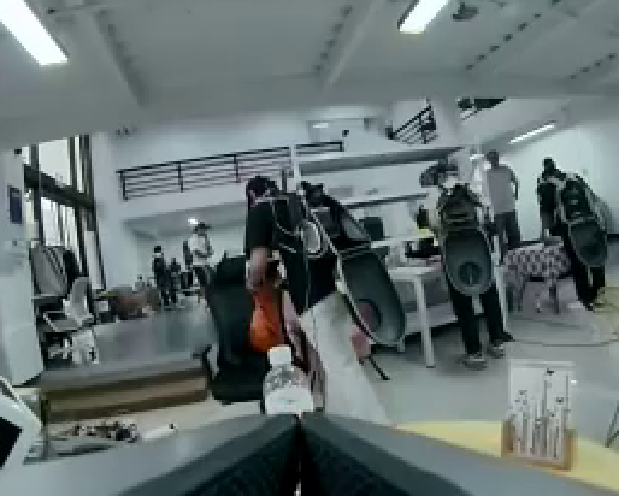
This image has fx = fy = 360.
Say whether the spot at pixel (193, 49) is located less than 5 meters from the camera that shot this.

Yes

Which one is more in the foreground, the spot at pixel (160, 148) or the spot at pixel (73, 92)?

The spot at pixel (73, 92)

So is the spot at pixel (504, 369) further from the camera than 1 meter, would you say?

Yes

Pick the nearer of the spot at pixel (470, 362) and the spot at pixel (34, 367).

The spot at pixel (470, 362)

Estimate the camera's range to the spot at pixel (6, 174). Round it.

3.7 meters

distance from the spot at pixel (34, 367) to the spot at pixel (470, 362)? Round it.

4.0 meters

